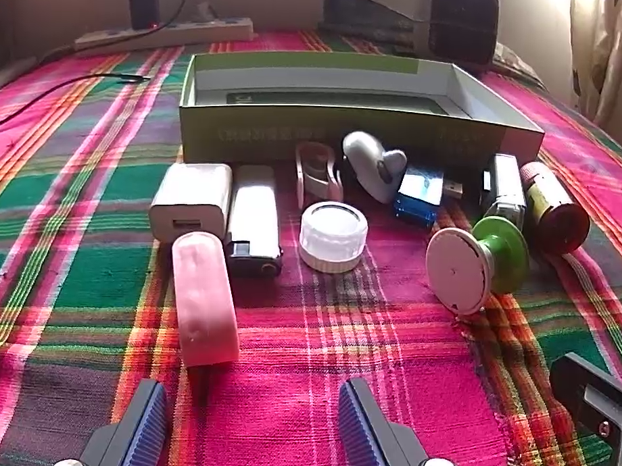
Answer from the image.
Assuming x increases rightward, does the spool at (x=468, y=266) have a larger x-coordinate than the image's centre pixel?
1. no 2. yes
2
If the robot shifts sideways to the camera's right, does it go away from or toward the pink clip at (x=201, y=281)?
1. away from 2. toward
1
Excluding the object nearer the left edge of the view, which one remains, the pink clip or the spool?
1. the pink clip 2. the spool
2
